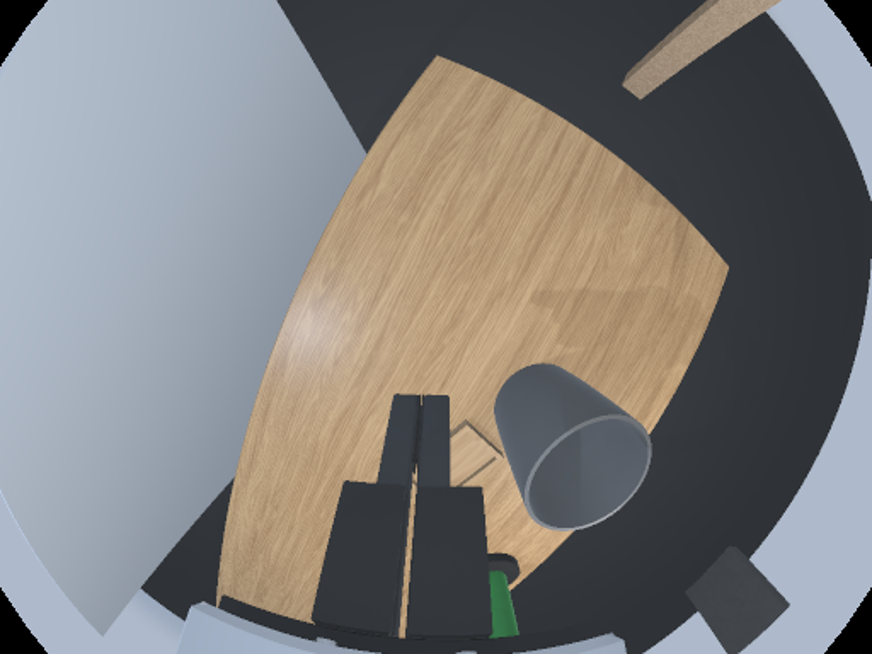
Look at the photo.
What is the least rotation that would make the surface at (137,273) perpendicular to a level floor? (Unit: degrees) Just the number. 0
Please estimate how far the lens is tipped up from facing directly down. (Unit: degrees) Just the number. 10
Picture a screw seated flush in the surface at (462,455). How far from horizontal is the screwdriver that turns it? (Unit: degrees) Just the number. 90
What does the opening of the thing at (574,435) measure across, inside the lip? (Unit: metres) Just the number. 0.106
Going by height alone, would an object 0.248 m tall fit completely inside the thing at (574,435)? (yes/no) No
